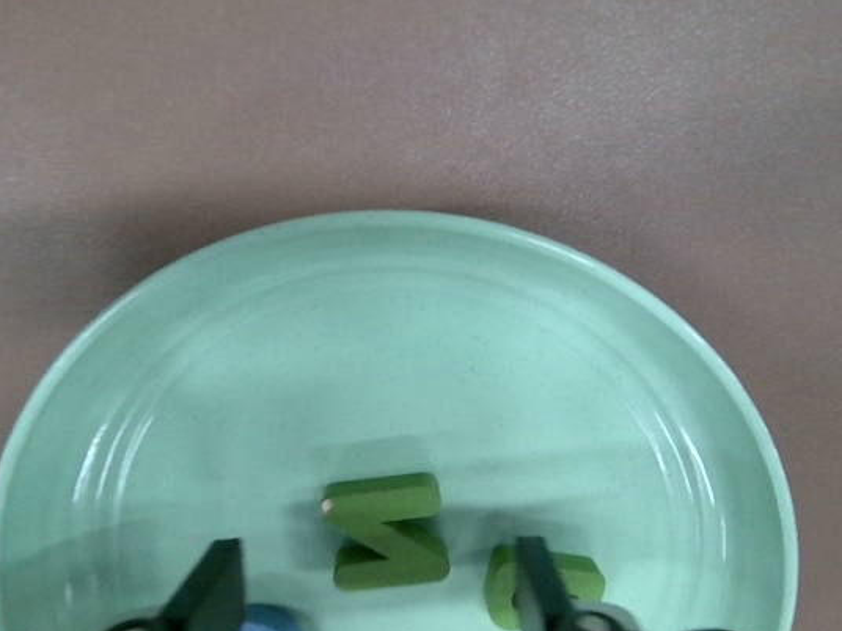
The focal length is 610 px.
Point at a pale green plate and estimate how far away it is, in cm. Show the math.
Pixel: (385, 320)
Opposite edges: (0, 462), (779, 462)
Span in the image = 779 - 0 = 779 px
True span: about 17.8 cm
Depth = focal length * true span / span in the image = 610 * 17.8 / 779 = 13.9 cm
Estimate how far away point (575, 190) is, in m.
0.148
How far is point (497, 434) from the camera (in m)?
0.160
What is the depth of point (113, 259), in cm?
15.3
